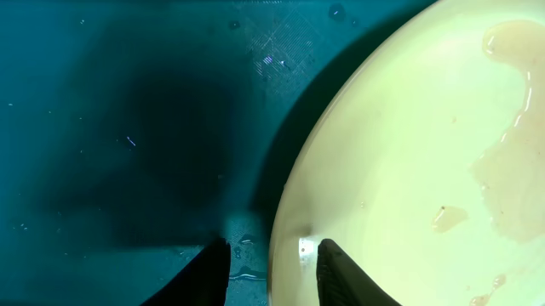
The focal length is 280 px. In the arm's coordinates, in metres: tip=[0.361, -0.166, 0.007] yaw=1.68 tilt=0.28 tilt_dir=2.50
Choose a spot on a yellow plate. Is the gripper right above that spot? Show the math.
Yellow plate: at (409, 170)
Going straight down, the gripper lands at: (266, 239)
Error right in the image: about 0.055 m
Error up in the image: about 0.025 m
Image right, in the arm's axes = (cos(yaw), sin(yaw)) = (cos(1.68), sin(1.68)) = (-0.109, 0.994)
Image up, in the arm's axes = (-sin(yaw), cos(yaw)) = (-0.994, -0.109)
Move = error right * image right + error up * image up = 0.055 * (-0.109, 0.994) + 0.025 * (-0.994, -0.109) = (-0.031, 0.052) m
Target = tip + move = (0.361, -0.166) + (-0.031, 0.052) = (0.330, -0.114) m
Distance to move = sqrt((-0.031)^2 + 0.052^2) = 0.061 m
Lined up (within 0.02 m)? 0.061 >= 0.02, so no
